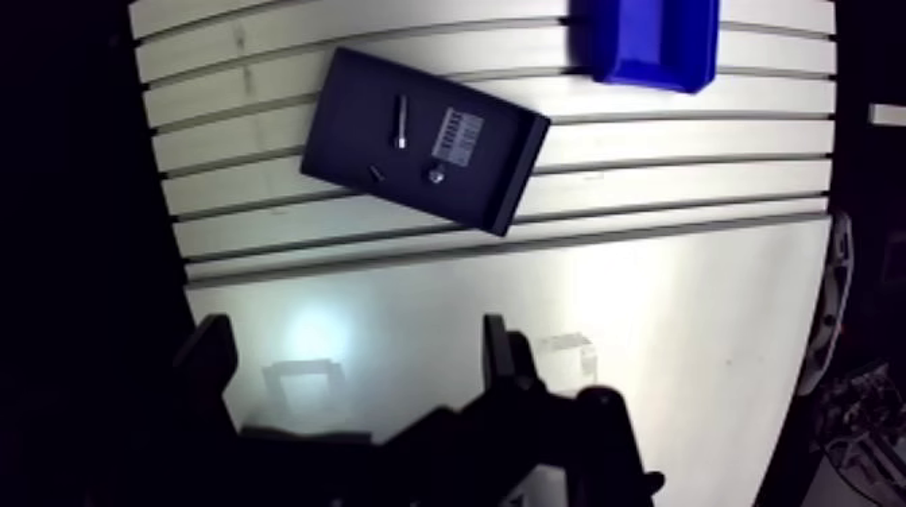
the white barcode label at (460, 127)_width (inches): 1.4
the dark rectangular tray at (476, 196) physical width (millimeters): 128
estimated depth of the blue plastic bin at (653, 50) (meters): 0.461
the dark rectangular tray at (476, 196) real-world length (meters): 0.210
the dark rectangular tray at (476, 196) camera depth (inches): 20.1
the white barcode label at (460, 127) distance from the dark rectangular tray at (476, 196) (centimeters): 7.1
